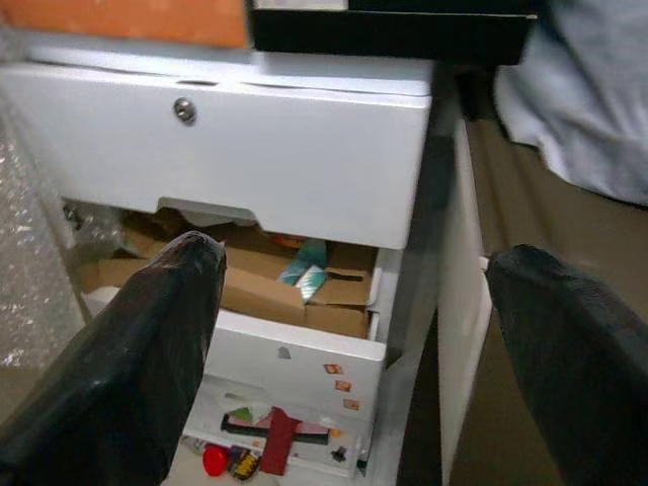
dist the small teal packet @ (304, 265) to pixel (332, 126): 0.226m
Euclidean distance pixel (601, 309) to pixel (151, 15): 0.382m
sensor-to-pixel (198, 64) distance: 0.356m
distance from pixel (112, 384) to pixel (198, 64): 0.357m
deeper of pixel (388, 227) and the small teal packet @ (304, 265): the small teal packet @ (304, 265)
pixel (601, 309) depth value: 0.067m
